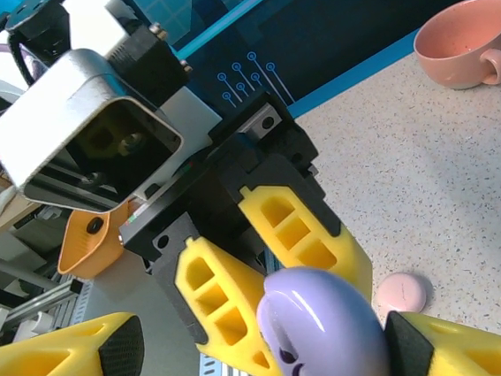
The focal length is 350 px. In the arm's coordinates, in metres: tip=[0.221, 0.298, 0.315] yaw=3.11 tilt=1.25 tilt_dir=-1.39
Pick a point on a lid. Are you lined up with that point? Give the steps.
Lid: at (327, 339)
Going straight down, the gripper lands at: (265, 331)
Error right in the image ≈ 0.017 m
Error up in the image ≈ -0.005 m
Image right, in the arm's axes = (cos(yaw), sin(yaw)) = (cos(3.11), sin(3.11)) = (-1.000, 0.032)
Image up, in the arm's axes = (-sin(yaw), cos(yaw)) = (-0.032, -1.000)
Move = error right × image right + error up × image up = 0.017 × (-1.000, 0.032) + (-0.005) × (-0.032, -1.000) = (-0.017, 0.006) m
Target = tip + move = (0.221, 0.298) + (-0.017, 0.006) = (0.204, 0.304) m
Distance to move = √((-0.017)² + 0.006²) = 0.018 m
Lined up (within 0.02 m)? 0.018 < 0.02, so yes
